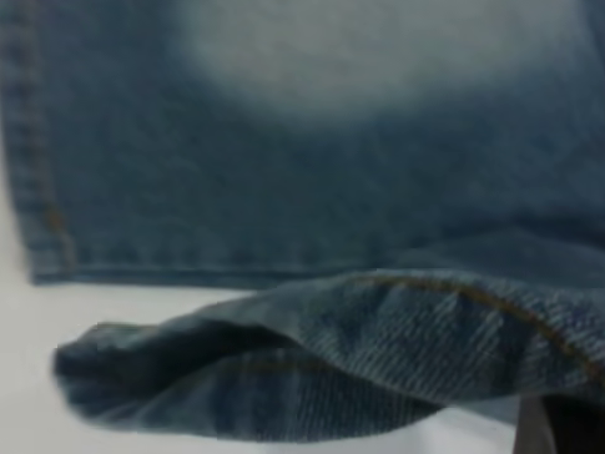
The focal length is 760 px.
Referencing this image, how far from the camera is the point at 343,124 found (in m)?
0.321

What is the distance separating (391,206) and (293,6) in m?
0.098

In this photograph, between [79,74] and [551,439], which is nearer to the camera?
[551,439]

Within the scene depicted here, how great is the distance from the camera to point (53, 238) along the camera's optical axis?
12.37 inches

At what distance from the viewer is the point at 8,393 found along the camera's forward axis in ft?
0.991

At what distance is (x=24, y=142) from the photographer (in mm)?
323

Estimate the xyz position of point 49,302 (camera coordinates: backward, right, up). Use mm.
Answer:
(-310, -102, -31)

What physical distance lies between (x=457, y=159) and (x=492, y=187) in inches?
0.73

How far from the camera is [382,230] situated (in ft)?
1.022

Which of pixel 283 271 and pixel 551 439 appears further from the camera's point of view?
pixel 283 271

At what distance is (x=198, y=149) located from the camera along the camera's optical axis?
320 mm

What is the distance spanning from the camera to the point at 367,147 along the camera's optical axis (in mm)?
319

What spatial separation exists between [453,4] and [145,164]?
0.488 ft

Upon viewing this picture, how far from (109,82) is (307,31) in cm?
8.7

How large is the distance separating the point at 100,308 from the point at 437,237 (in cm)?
13.9

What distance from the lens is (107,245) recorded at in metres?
0.313

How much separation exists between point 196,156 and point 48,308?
0.086m

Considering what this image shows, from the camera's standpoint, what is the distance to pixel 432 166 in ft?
1.042

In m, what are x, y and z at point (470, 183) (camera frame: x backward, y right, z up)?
(-0.315, 0.069, 0.018)

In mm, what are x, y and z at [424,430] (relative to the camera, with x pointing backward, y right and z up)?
(-300, 48, -81)
